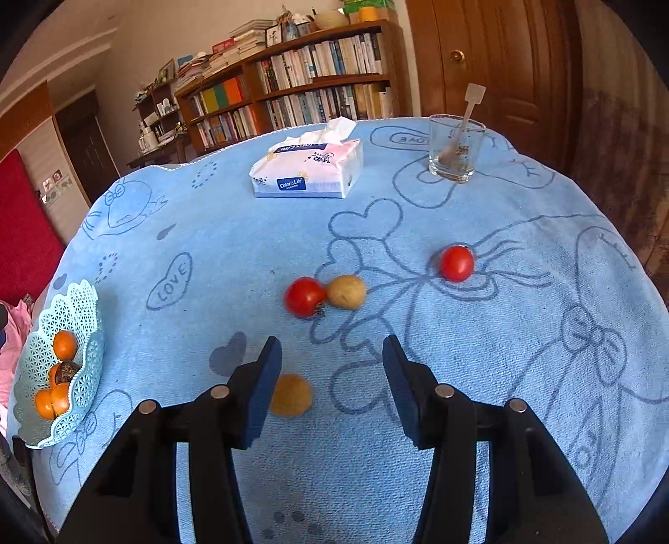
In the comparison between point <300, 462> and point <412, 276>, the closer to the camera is point <300, 462>.
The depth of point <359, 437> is 12 cm.
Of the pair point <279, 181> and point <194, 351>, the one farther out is point <279, 181>.
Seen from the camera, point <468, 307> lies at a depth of 17 cm.
